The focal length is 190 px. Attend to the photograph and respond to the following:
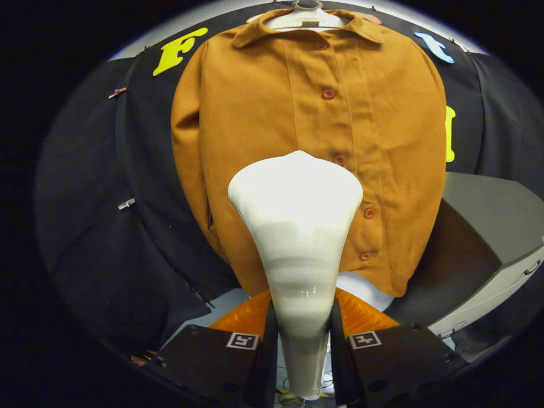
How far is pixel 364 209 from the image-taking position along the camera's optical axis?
21.5cm

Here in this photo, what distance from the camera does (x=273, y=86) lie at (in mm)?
188

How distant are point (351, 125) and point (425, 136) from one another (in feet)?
0.352

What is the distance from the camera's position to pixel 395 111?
16.7cm

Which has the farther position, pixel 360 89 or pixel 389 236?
pixel 389 236

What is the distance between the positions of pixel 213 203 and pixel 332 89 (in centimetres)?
23.1

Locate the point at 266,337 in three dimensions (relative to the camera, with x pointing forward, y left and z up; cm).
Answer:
(7.2, 0.7, -7.8)

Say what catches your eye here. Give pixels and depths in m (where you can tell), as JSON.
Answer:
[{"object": "white steamer", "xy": [296, 227]}, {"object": "white hanger", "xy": [306, 18]}, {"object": "black cloth wall", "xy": [90, 227]}, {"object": "orange shirt", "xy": [306, 113], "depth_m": 0.194}, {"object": "grey cabinet", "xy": [500, 237]}]

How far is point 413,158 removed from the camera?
18.1cm

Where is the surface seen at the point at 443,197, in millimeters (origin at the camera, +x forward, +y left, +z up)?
(193, -257, 16)

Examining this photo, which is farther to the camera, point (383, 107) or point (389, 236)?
point (389, 236)

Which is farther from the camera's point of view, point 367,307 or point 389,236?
point 389,236

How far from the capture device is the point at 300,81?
18.0 cm

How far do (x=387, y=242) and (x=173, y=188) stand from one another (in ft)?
2.597

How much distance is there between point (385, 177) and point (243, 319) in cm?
22.6

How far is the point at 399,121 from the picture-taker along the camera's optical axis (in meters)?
0.170

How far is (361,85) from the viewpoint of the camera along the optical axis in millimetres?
164

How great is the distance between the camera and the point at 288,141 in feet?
0.689
